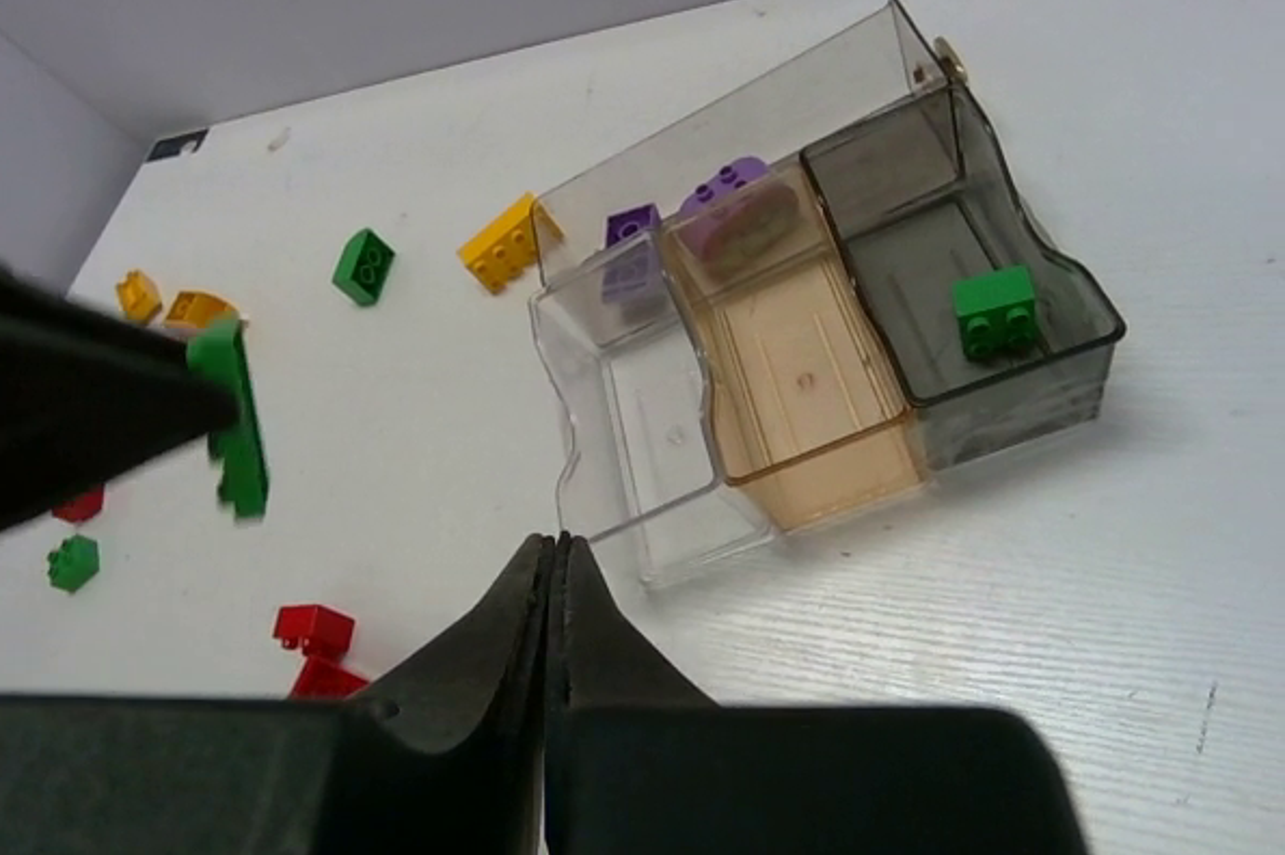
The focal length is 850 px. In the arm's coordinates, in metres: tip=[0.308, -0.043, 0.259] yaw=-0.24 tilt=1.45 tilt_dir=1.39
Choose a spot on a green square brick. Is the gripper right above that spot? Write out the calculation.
Green square brick: at (994, 303)
Spot straight below the gripper: (860, 793)
Offset right in the image ≈ 0.096 m
Offset up in the image ≈ 0.185 m
Image right, in the arm's axes = (cos(yaw), sin(yaw)) = (cos(-0.24), sin(-0.24)) = (0.971, -0.238)
Image up, in the arm's axes = (-sin(yaw), cos(yaw)) = (0.238, 0.971)
Move = offset right × image right + offset up × image up = 0.096 × (0.971, -0.238) + 0.185 × (0.238, 0.971) = (0.137, 0.157) m
Target = tip + move = (0.308, -0.043) + (0.137, 0.157) = (0.445, 0.114) m
Length of the move = √(0.137² + 0.157²) = 0.208 m
Lined up (within 0.02 m)? 0.208 ≥ 0.02, so no
